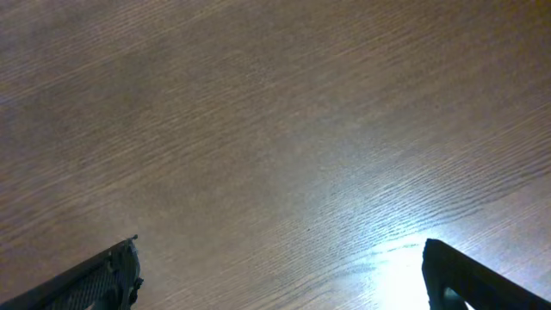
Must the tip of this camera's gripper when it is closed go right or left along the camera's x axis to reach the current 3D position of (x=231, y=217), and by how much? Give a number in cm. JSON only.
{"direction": "left", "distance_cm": 3.8}

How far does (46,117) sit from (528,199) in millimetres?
463

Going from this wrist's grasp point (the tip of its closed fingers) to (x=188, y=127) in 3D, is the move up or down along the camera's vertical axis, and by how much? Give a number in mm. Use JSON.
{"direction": "up", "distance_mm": 58}

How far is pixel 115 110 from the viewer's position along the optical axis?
234 millimetres

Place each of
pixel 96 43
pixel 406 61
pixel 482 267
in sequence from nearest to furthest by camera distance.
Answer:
pixel 482 267 → pixel 96 43 → pixel 406 61

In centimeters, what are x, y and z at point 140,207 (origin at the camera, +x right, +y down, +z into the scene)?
(-11.5, 4.7, 24.2)

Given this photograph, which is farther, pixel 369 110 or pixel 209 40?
pixel 369 110

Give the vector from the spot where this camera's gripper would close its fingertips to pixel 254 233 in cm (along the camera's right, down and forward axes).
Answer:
(-1.7, 3.8, 16.1)

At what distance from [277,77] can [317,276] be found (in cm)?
19.0

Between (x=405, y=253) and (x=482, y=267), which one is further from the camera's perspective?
(x=405, y=253)

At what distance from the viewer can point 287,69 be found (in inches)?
9.82

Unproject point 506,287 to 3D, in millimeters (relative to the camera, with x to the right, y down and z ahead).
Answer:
(54, 31, 64)

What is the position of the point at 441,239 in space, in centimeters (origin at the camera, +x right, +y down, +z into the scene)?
(16.9, 8.6, 27.8)

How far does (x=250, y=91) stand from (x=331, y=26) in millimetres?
95

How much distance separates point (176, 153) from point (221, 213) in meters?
0.067

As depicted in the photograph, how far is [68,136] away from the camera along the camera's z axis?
0.758 ft

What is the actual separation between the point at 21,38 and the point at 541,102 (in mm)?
482

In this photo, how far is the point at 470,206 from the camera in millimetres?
280

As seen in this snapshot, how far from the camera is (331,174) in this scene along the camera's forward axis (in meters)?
0.260

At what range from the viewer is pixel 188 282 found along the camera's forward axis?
0.251 metres

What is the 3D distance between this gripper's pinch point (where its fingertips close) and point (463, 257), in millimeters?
57

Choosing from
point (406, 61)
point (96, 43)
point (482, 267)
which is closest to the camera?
point (482, 267)

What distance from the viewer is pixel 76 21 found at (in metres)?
0.226

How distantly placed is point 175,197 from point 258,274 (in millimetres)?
104

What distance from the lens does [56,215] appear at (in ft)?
0.767

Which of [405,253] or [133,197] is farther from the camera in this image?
[405,253]

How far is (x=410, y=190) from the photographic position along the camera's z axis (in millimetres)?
271
